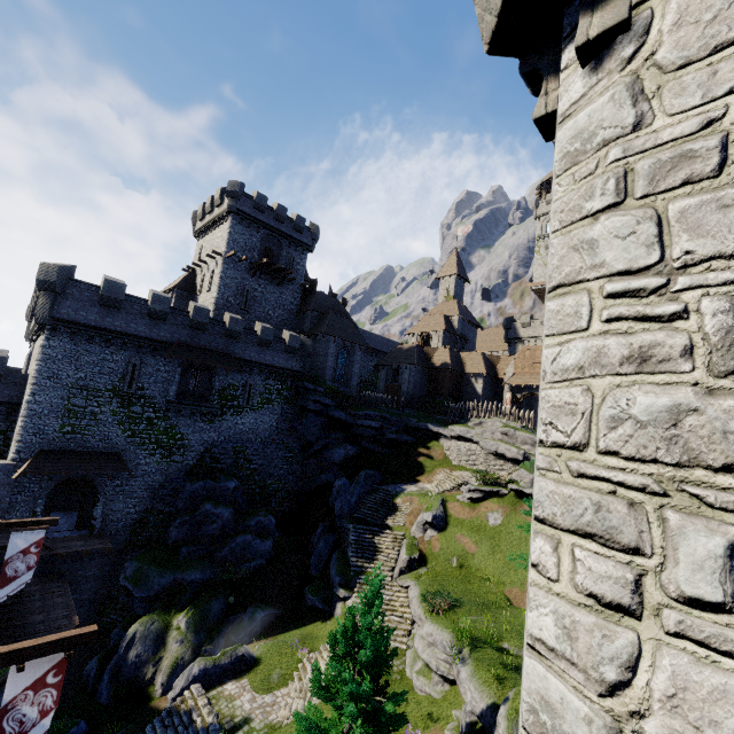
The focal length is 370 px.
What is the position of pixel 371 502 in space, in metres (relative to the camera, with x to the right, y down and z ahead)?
(0.34, 11.41, 30.81)

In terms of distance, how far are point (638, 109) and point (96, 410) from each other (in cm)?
3144

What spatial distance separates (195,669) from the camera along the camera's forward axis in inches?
705

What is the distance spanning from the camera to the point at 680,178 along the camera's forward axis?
203 centimetres

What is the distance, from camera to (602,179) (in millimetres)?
2348

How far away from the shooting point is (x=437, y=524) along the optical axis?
26.2m

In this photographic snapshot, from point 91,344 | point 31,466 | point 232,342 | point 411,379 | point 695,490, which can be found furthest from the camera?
point 411,379

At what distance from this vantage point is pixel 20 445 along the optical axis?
23.0 metres

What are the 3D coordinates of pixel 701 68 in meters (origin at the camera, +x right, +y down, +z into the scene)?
(1.88, -1.68, 2.06)

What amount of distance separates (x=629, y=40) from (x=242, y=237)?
4139 centimetres

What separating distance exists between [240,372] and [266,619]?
19.0 meters

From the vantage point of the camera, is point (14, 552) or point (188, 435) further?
point (188, 435)

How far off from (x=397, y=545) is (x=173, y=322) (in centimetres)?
2383

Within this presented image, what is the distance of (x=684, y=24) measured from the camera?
85.1 inches

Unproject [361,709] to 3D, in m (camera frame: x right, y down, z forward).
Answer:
(-0.17, 11.08, 11.88)

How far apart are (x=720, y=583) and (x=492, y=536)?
2577 cm

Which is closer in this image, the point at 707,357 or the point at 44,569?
the point at 707,357

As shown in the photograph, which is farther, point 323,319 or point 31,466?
point 323,319

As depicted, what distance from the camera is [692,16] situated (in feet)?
7.02

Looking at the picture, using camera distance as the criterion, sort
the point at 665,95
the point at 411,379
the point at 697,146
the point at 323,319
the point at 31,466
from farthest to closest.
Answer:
the point at 411,379 > the point at 323,319 > the point at 31,466 > the point at 665,95 > the point at 697,146

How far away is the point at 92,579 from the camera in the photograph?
25234mm

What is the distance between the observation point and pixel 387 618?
21.0 metres

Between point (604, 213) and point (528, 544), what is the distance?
25354mm
